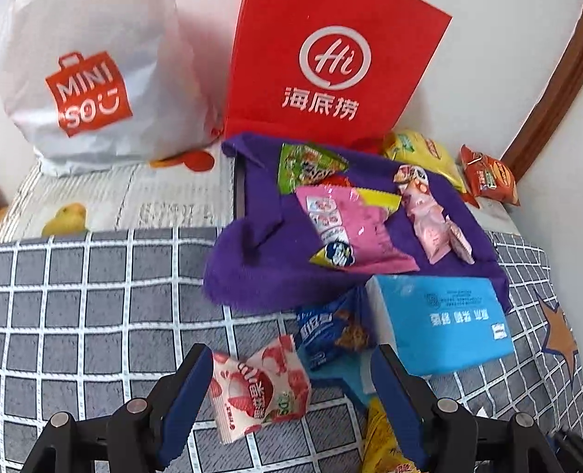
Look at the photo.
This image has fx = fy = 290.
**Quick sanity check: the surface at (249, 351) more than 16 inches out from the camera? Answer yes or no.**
No.

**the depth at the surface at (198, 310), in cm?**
21.7

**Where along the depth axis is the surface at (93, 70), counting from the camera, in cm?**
19.6

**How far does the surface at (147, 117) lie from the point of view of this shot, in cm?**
26.4

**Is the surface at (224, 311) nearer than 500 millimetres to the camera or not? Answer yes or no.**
Yes.

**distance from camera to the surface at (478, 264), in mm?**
326

